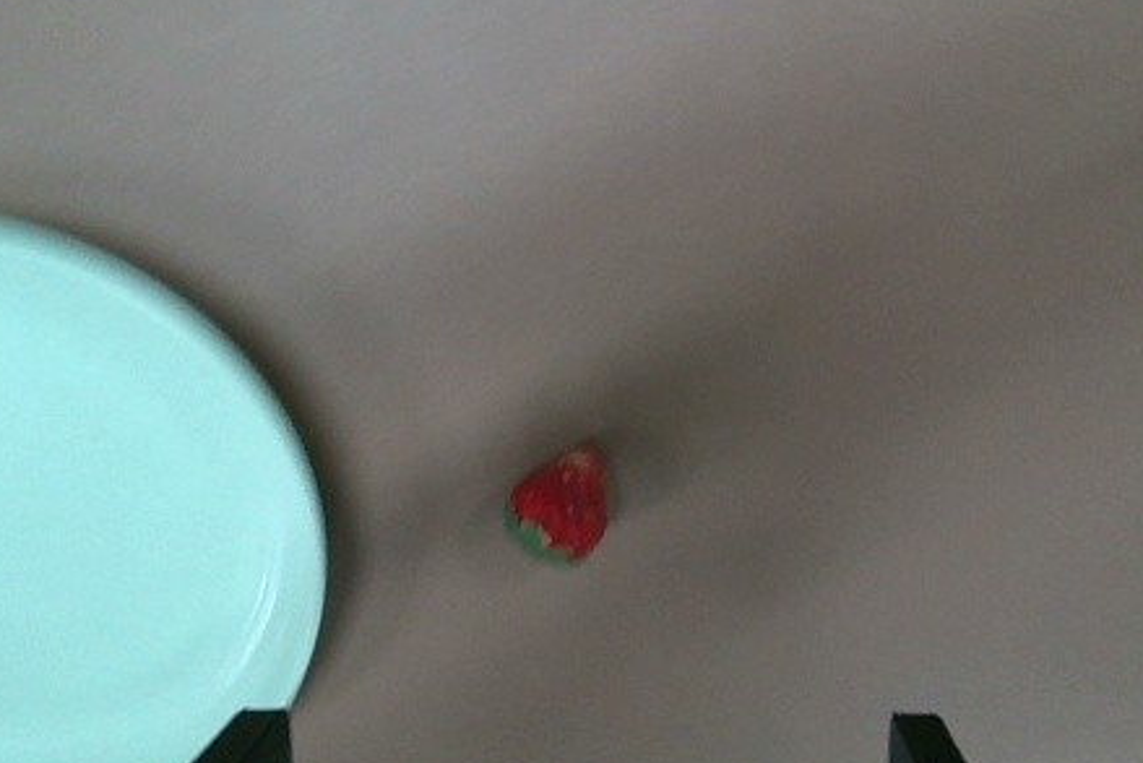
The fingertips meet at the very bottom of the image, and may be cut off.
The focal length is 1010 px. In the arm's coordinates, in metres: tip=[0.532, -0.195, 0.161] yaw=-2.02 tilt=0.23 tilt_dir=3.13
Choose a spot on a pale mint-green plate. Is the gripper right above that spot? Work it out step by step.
Pale mint-green plate: at (71, 529)
Spot straight below the gripper: (571, 399)
Error right in the image ≈ -0.154 m
Error up in the image ≈ -0.032 m
Image right, in the arm's axes = (cos(yaw), sin(yaw)) = (cos(-2.02), sin(-2.02)) = (-0.434, -0.901)
Image up, in the arm's axes = (-sin(yaw), cos(yaw)) = (0.901, -0.434)
Move = error right × image right + error up × image up = -0.154 × (-0.434, -0.901) + (-0.032) × (0.901, -0.434) = (0.038, 0.153) m
Target = tip + move = (0.532, -0.195) + (0.038, 0.153) = (0.570, -0.042) m
Length of the move = √(0.038² + 0.153²) = 0.158 m
Lined up (within 0.02 m)? 0.158 ≥ 0.02, so no
